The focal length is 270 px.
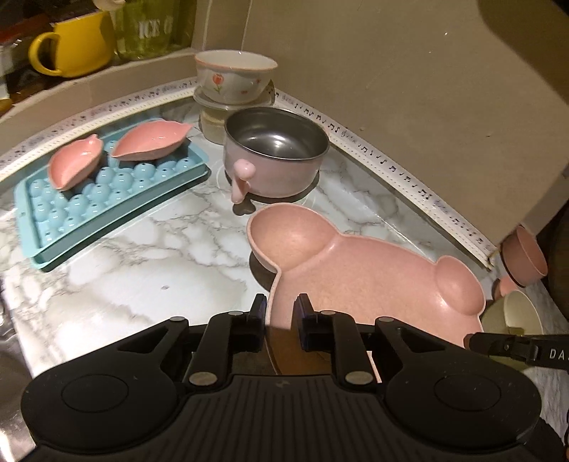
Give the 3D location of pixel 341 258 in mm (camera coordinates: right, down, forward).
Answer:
(49, 18, 214)

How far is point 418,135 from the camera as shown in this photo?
26.8cm

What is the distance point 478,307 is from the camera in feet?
0.634

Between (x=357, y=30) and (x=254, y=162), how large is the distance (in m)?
0.210

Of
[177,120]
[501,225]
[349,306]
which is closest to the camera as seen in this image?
[349,306]

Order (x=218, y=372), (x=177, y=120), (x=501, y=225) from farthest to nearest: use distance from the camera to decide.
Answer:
(x=177, y=120) → (x=501, y=225) → (x=218, y=372)

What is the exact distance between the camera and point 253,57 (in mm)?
322

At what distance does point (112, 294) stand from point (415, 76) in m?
0.380

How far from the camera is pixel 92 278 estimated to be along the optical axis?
20.4 cm

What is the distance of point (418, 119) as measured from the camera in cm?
25.8

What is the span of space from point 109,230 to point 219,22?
12.94 inches

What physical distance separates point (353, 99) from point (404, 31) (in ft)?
0.384

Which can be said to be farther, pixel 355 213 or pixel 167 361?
pixel 355 213

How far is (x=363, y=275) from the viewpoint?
8.38 inches

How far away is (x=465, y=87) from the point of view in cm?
19.7

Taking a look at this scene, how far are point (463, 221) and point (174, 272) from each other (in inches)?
13.09

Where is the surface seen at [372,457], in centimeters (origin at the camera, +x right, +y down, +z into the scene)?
(1.7, 4.1, 3.4)

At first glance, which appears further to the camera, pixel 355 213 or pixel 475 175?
pixel 355 213

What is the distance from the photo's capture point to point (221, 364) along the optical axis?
66 millimetres

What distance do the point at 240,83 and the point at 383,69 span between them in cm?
17.2

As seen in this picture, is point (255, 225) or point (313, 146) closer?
point (255, 225)

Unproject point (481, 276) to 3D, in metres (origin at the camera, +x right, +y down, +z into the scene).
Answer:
(0.258, 0.052, 0.272)

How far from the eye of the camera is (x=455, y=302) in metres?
0.209
